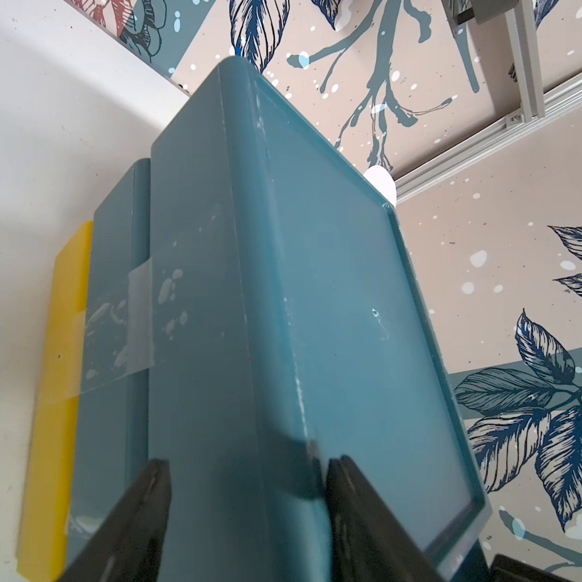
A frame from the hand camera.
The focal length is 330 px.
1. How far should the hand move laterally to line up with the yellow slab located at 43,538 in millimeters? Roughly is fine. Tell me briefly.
Roughly 113 mm to the left.
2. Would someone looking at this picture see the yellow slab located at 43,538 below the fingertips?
Yes.
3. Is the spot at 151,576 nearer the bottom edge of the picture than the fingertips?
Yes.
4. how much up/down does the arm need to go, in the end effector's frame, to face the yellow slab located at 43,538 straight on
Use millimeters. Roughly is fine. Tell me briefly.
You need 109 mm down.
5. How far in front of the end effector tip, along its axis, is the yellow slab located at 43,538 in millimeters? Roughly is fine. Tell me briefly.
About 38 mm.
